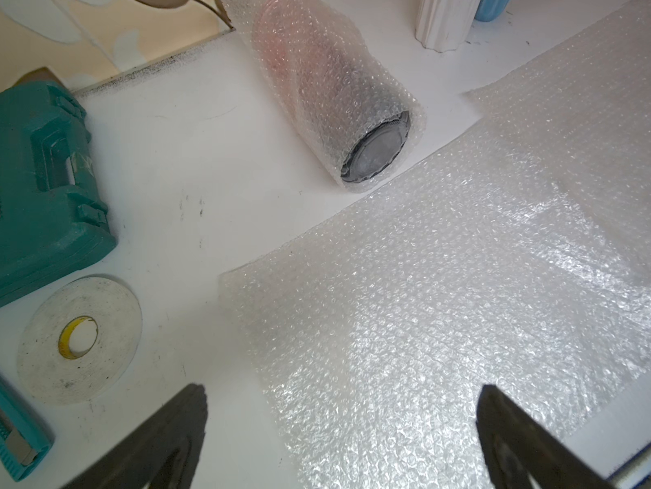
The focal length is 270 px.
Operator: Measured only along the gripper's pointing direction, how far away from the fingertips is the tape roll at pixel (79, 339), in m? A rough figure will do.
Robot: Approximately 0.16 metres
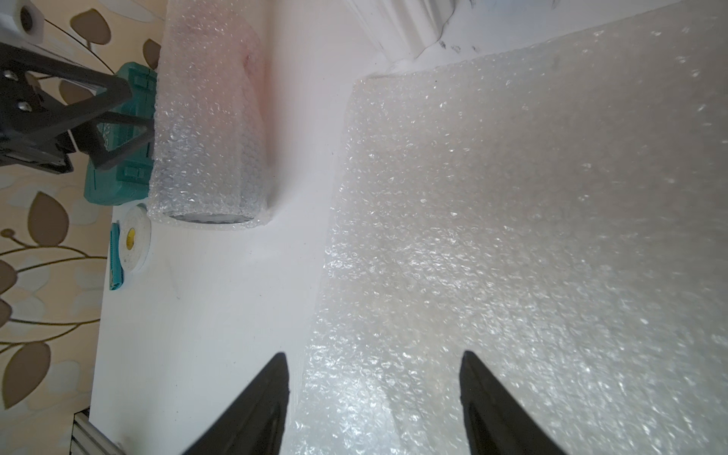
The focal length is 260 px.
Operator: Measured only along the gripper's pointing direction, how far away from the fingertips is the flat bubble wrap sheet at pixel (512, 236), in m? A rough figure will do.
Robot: Approximately 0.10 metres
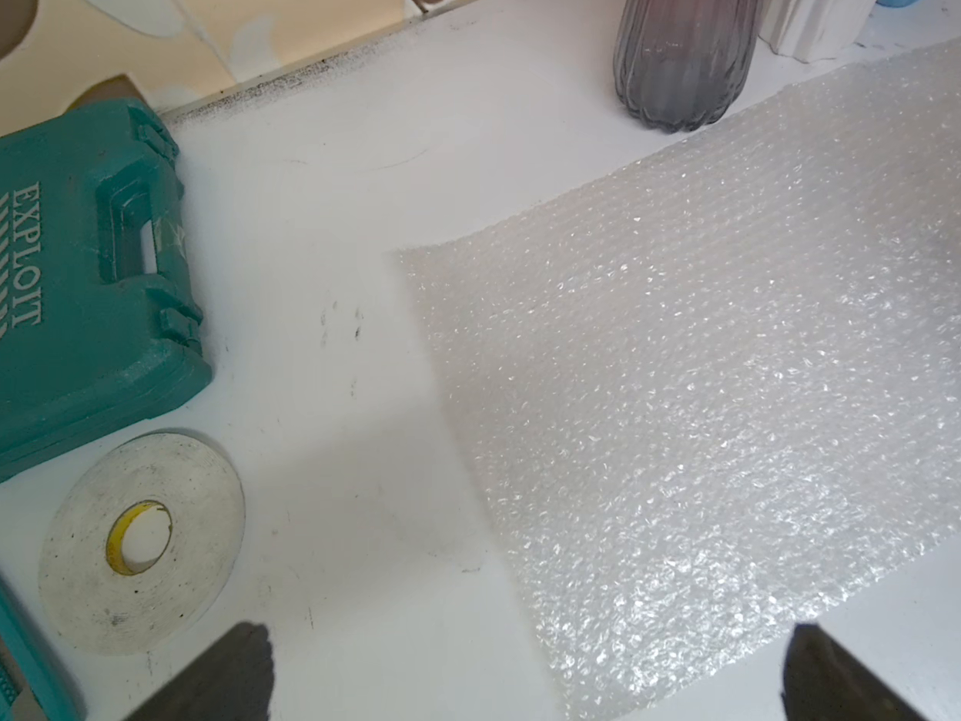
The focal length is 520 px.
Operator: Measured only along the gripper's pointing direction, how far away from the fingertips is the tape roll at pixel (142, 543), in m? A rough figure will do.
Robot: Approximately 0.17 metres
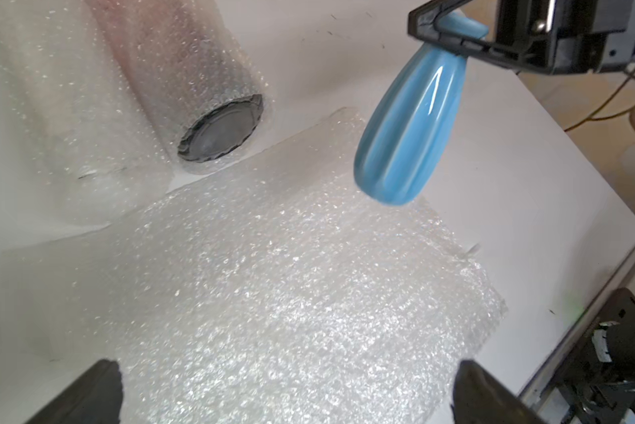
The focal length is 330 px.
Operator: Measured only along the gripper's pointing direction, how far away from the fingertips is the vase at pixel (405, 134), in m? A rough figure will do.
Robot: Approximately 0.16 metres
